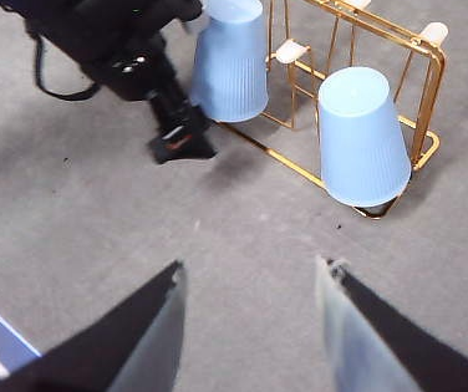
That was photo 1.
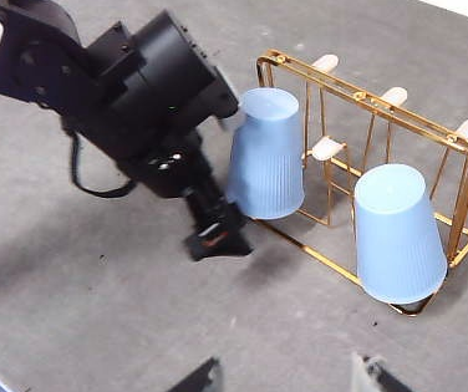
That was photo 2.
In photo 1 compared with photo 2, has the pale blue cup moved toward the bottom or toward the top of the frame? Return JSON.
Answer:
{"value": "toward the top"}
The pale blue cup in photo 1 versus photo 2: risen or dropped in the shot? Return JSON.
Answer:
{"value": "risen"}
